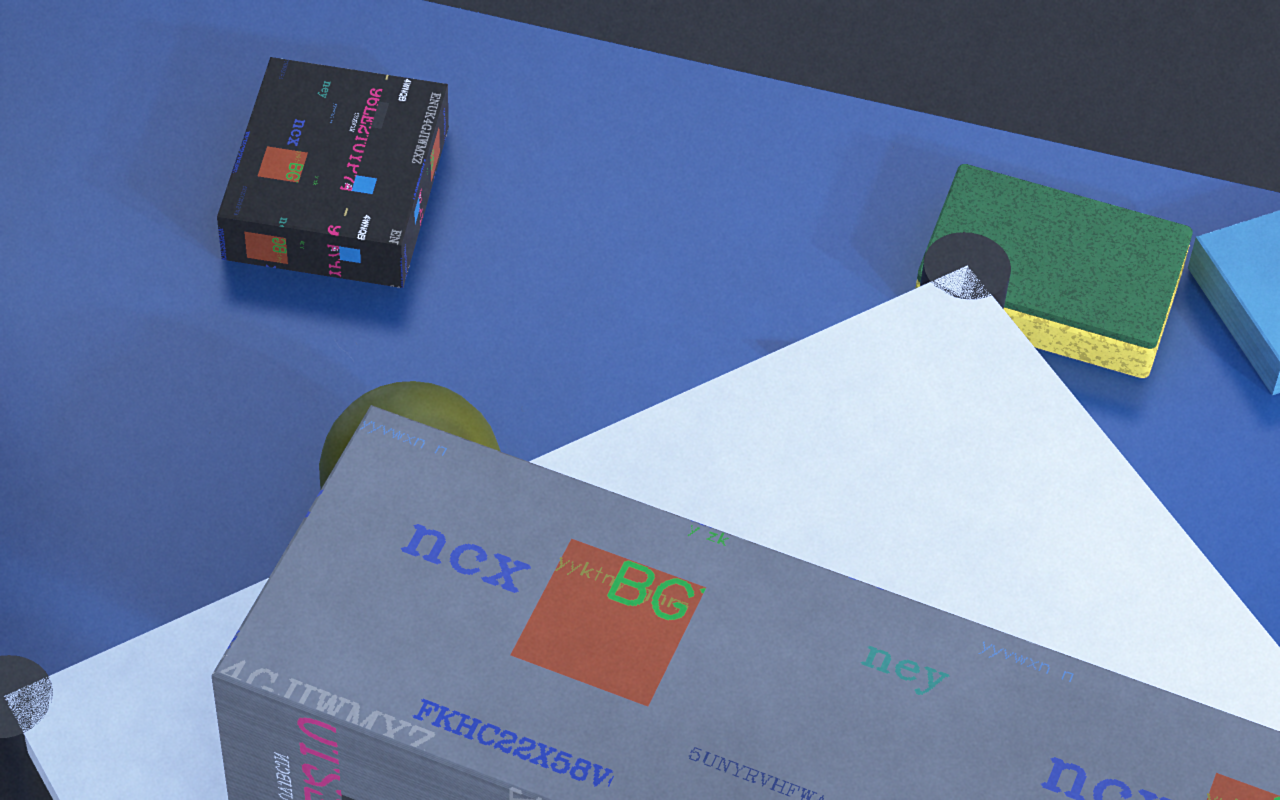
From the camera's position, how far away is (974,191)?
4.189 feet

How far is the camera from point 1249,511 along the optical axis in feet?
3.999

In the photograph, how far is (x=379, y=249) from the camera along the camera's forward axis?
4.111ft

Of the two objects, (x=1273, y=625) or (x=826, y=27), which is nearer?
(x=1273, y=625)

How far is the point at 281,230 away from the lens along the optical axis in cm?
125.4

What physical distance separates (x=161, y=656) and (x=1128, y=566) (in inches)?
8.37

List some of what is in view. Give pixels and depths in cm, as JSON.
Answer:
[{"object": "sponge", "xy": [1074, 266], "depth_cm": 125.5}]

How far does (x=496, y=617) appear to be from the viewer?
0.612 meters

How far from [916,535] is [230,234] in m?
0.592

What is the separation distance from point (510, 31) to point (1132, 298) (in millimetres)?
291

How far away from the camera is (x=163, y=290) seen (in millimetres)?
1266

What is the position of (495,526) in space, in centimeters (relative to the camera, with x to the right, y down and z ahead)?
(-2.8, 2.4, 62.5)

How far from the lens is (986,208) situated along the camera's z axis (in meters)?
1.272

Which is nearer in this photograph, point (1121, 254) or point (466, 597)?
point (466, 597)

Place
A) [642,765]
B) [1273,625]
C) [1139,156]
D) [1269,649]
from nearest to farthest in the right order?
1. [642,765]
2. [1269,649]
3. [1273,625]
4. [1139,156]

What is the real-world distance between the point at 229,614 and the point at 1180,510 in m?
0.593

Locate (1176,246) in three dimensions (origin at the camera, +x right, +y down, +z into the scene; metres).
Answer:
(0.209, -0.060, 1.263)

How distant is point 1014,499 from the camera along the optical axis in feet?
2.385
